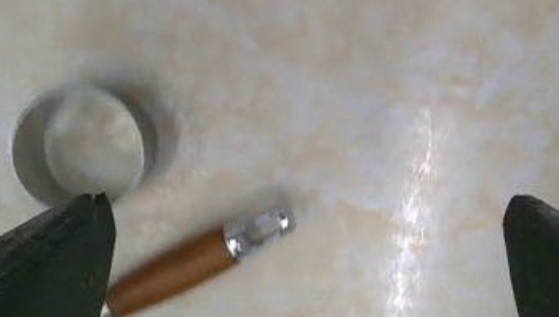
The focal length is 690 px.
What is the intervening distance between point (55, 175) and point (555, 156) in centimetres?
28.1

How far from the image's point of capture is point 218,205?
395 mm

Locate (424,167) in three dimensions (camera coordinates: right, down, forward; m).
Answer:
(0.080, 0.005, 0.381)

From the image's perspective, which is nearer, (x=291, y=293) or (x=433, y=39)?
(x=433, y=39)

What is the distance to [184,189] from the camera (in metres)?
0.40

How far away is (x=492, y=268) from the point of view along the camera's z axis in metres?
0.39

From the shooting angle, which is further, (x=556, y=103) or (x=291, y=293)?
(x=291, y=293)

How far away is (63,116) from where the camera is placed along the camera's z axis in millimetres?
397

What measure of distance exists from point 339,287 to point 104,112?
0.539 ft

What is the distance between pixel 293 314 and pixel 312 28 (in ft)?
0.53

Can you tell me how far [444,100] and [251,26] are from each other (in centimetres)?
11.4

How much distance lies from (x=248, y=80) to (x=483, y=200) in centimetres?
14.6

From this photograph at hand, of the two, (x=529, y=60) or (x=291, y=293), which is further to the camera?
(x=291, y=293)

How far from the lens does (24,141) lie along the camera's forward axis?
0.39 meters

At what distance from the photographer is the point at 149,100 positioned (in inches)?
15.36

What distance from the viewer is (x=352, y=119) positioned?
1.251 ft

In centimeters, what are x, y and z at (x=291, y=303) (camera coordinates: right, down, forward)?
(0.7, 8.1, 39.8)

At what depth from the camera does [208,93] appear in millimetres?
387

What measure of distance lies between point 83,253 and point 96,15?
0.28m

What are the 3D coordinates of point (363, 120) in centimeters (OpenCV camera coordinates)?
(4.7, -2.1, 38.1)

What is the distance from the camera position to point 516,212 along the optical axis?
14.0 centimetres
